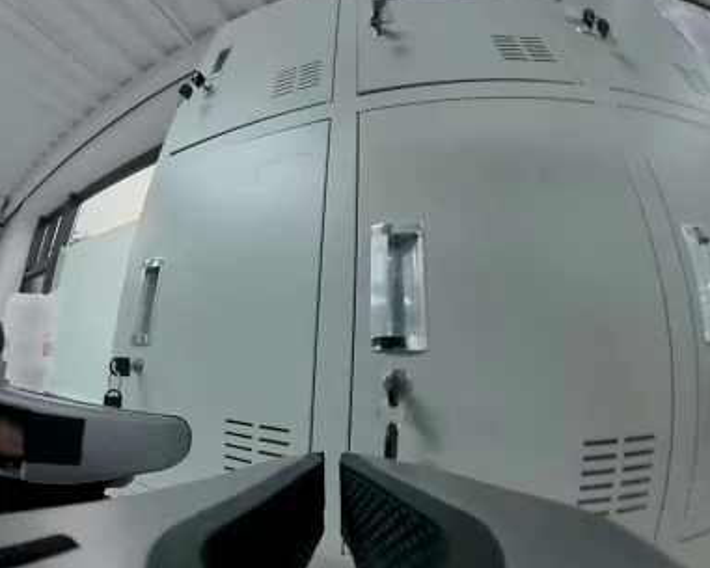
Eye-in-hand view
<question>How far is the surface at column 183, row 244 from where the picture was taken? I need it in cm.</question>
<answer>about 30.2 centimetres</answer>
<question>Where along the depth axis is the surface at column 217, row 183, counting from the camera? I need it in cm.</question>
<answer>about 31.8 centimetres</answer>
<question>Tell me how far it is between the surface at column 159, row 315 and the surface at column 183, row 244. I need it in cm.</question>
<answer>about 8.8 centimetres</answer>
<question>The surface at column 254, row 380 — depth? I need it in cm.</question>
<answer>about 22.8 centimetres</answer>
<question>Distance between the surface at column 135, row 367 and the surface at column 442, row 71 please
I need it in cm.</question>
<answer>about 49.7 centimetres</answer>
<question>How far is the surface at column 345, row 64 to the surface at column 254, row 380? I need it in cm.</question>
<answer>about 39.9 centimetres</answer>
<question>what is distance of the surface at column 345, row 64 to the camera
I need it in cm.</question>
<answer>about 33.4 centimetres</answer>
